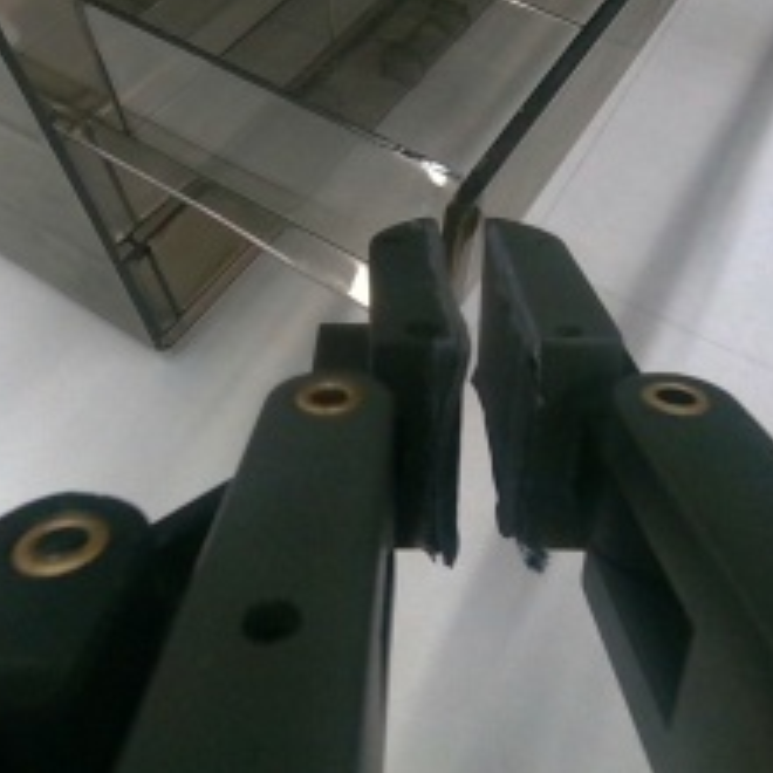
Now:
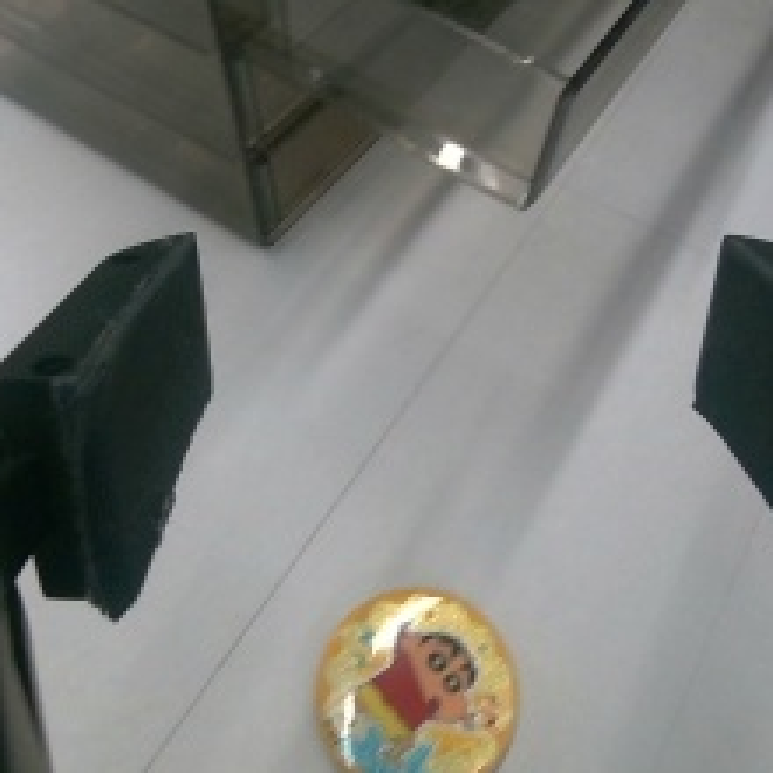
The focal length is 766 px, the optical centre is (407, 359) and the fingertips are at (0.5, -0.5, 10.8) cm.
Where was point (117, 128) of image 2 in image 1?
out of view
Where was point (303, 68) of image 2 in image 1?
[158, 158]
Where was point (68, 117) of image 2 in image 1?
out of view
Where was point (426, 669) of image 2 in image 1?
out of view
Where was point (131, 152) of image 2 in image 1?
[4, 241]
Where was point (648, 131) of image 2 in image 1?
[622, 182]
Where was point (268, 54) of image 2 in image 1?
[113, 138]
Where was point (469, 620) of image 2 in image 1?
out of view
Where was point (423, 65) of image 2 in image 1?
[311, 154]
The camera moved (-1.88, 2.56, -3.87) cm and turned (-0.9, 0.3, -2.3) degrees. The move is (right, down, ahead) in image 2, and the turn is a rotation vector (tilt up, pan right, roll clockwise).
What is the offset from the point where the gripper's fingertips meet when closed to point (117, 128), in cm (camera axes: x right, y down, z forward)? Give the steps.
In image 1: out of view, so can't triangulate
Estimated depth ~ 22.5 cm
Right of the camera = (x - centre x) * depth / focal length = (117 - 407) * 22.5 / 766 = -8.5 cm
Down from the camera = (y - centre y) * depth / focal length = (128 - 359) * 22.5 / 766 = -6.8 cm
From the fingertips = (right, down, depth) - fingertips = (-8.5, -6.8, 22.5) - (0.5, -0.5, 10.8) = (-9.0, -6.3, 11.7) cm
Between the fingers? no
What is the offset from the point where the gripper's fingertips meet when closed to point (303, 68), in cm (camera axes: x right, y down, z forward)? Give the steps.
In image 1: (158, 158)
Lens distortion: small
Corrected for the turn = (158, 158) rotated by (0.9, -0.3, 2.3) degrees = (161, 135)
Shift in x = 161 - 303 = -142 px
Pixels from centre = 161 - 407 = -246 px
Depth = (focal length * move right - pixels from centre * move ahead) / shift = (766 * (-1.88) - (-246) * (-3.87)) / (-142) = (-1440.08 - 952.02) / (-142) = -2392.1 / (-142) = 16.8 cm
Right of the camera = (x - centre x) * depth / focal length = (303 - 407) * 16.8 / 766 = -2.3 cm
Down from the camera = (y - centre y) * depth / focal length = (68 - 359) * 16.8 / 766 = -6.4 cm
From the fingertips = (right, down, depth) - fingertips = (-2.3, -6.4, 16.8) - (0.5, -0.5, 10.8) = (-2.8, -5.9, 6.0) cm
Between the fingers? no
